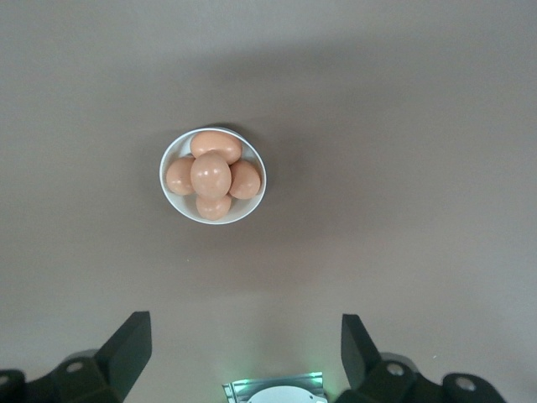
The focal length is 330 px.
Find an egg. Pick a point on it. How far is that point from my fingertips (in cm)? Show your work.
Where the fingertips would meet: pixel (249, 321), depth ≈ 16.4 cm
Egg: pixel (210, 140), depth ≈ 34.8 cm
Ahead = object depth - fingertip depth = 34.8 - 16.4 = 18.4 cm
Right of the fingertips ≈ -5.4 cm
Down from the fingertips ≈ -12.6 cm
Straight-line distance = √(ahead² + right² + down²) = √(18.4² + (-5.4)² + (-12.6)²) = 22.9 cm
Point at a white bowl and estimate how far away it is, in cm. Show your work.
Position in the image: (179, 149)
Edge pixels: (178, 210), (247, 142)
Apparent size = √((247 - 178)² + (210 - 142)²) = 97 px
Real size ≈ 11.5 cm
Distance = focal length · real size / apparent size = 330 · 11.5 / 97 = 39.1 cm
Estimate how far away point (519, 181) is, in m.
0.44
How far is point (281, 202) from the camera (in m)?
0.44
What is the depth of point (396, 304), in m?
0.54
